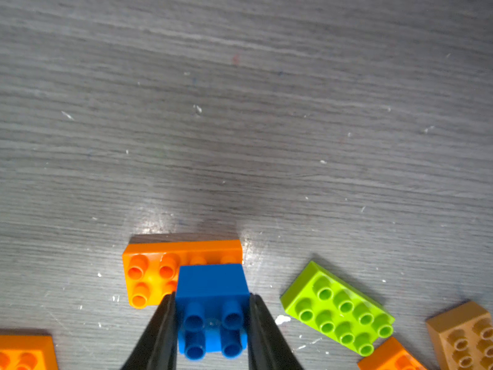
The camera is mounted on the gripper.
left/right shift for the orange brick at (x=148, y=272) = left by 38mm
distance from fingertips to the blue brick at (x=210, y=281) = 11mm
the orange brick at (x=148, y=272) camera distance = 110mm
